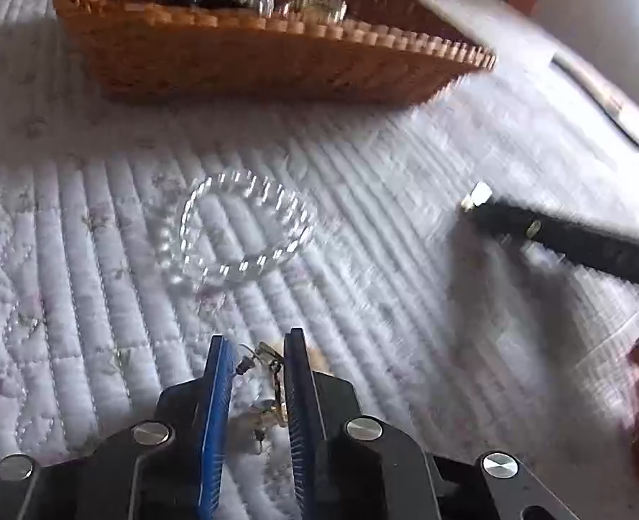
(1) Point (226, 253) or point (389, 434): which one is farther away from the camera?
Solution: point (226, 253)
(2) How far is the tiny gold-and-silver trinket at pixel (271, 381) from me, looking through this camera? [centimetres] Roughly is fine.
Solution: 14
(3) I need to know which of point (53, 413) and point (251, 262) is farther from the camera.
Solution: point (251, 262)
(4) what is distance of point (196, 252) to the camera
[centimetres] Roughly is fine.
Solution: 16
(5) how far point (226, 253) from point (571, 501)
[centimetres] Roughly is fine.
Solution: 18
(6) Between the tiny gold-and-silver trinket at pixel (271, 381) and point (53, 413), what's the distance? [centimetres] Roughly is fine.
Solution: 7
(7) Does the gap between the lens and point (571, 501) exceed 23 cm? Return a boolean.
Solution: False
